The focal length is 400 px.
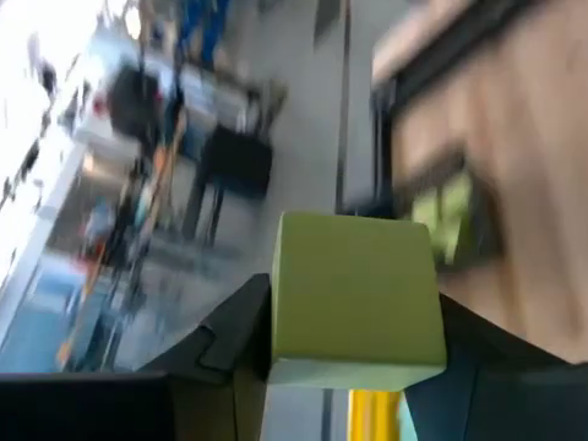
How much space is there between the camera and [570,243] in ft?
0.98

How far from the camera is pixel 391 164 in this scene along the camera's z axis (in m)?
0.54

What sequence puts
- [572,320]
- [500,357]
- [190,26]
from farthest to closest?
[190,26] → [572,320] → [500,357]

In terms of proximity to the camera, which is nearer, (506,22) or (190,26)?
(506,22)

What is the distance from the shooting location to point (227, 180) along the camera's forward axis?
353.2 cm

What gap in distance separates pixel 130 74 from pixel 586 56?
14.036 ft

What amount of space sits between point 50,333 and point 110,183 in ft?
5.09

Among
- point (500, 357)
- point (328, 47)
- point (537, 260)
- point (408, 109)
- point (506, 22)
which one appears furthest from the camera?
point (328, 47)

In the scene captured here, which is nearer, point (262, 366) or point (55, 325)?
point (262, 366)

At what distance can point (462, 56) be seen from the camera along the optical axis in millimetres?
469

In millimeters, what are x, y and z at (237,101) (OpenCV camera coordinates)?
(-639, -1335, 4444)

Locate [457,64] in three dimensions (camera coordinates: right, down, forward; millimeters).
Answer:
(198, -189, 478)

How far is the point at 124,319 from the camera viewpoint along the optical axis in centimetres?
384.5

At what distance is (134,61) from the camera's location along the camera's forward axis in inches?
166.29

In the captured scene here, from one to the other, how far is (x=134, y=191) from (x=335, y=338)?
3982mm

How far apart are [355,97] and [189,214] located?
2.00 m

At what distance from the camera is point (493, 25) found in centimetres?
43.2

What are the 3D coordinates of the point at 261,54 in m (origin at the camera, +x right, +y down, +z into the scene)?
(-0.422, -2.149, 5.141)

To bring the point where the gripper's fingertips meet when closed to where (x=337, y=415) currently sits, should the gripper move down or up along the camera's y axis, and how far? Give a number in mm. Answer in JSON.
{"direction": "down", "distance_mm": 854}

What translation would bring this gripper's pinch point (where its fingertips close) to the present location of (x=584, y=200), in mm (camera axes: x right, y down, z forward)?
(212, -35, 191)

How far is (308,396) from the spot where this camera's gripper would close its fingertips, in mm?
2095

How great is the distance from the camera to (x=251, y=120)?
14.455ft

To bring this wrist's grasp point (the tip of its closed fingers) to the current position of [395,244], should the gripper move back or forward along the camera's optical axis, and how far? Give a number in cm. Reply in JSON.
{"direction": "back", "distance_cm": 2.5}

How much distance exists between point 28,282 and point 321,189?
9.910 feet

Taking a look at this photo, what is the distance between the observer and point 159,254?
154.69 inches

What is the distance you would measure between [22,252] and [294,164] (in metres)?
2.75

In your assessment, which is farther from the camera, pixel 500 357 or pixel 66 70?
pixel 66 70
